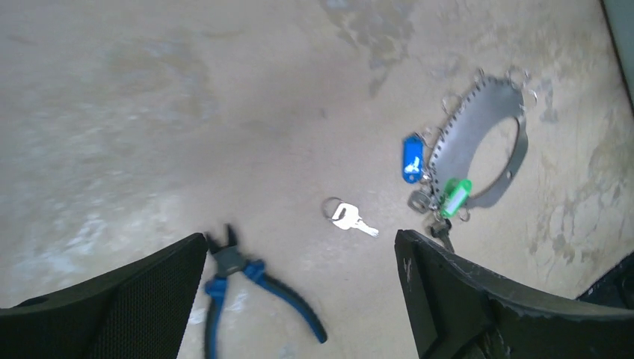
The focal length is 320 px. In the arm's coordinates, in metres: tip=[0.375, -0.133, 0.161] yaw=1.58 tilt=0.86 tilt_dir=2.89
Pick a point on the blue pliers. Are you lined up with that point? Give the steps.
Blue pliers: pixel (232, 262)
Spot straight below the gripper: (264, 205)
Gap right in the image: about -0.029 m
Gap up in the image: about -0.046 m
Image right, in the arm's axes = (cos(yaw), sin(yaw)) = (cos(1.58), sin(1.58)) = (-0.009, 1.000)
Image up, in the arm's axes = (-sin(yaw), cos(yaw)) = (-1.000, -0.009)
Move = gap right * image right + gap up * image up = -0.029 * (-0.009, 1.000) + (-0.046) * (-1.000, -0.009) = (0.046, -0.029) m
Goal = tip + move = (0.375, -0.133) + (0.046, -0.029) = (0.421, -0.162) m
Length of the move = sqrt(0.046^2 + (-0.029)^2) = 0.054 m
Lined up (within 0.02 m)? 0.054 >= 0.02, so no
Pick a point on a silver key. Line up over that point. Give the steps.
Silver key: pixel (346, 217)
Spot straight below the gripper: (264, 205)
Gap right in the image: about 0.082 m
Gap up in the image: about -0.014 m
Image right, in the arm's axes = (cos(yaw), sin(yaw)) = (cos(1.58), sin(1.58)) = (-0.009, 1.000)
Image up, in the arm's axes = (-sin(yaw), cos(yaw)) = (-1.000, -0.009)
Move = gap right * image right + gap up * image up = 0.082 * (-0.009, 1.000) + (-0.014) * (-1.000, -0.009) = (0.013, 0.082) m
Goal = tip + move = (0.375, -0.133) + (0.013, 0.082) = (0.388, -0.051) m
Length of the move = sqrt(0.013^2 + 0.082^2) = 0.083 m
Lined up already (within 0.02 m)? 0.083 >= 0.02, so no
